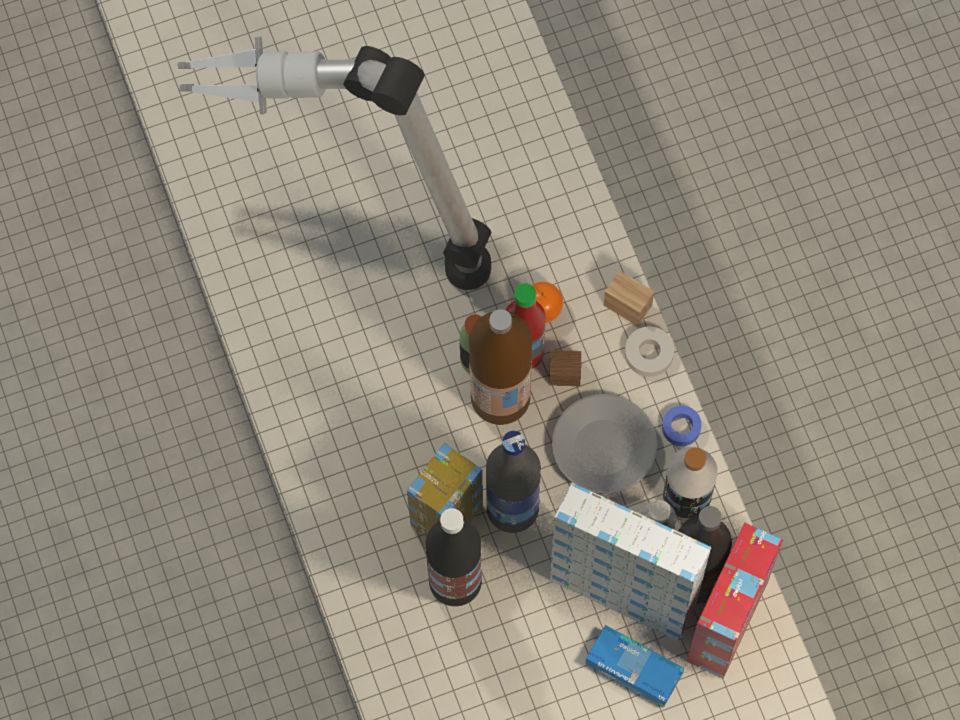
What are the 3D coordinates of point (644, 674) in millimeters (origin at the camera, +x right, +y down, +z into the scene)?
(230, 440, 3728)

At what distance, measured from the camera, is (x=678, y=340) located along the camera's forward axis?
4.617 metres

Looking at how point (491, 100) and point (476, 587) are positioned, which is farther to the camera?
point (491, 100)

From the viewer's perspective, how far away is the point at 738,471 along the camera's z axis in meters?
4.533

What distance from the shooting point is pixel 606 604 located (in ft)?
12.414

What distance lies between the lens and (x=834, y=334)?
461.9cm

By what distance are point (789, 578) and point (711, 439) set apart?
2.166 feet

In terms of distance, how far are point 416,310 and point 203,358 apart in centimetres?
76.2

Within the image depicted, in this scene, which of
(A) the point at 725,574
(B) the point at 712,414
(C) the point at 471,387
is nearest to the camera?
(A) the point at 725,574

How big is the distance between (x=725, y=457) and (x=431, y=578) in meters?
0.960

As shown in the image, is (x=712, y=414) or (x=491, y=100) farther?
(x=712, y=414)

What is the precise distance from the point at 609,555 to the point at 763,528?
98.7 cm

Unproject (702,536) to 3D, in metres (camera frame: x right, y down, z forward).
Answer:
(0.298, 0.236, 3.568)

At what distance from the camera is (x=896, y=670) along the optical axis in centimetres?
441.1

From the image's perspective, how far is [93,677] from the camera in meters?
4.417

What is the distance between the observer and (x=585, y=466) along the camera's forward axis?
3866 millimetres

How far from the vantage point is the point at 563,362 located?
3879 millimetres
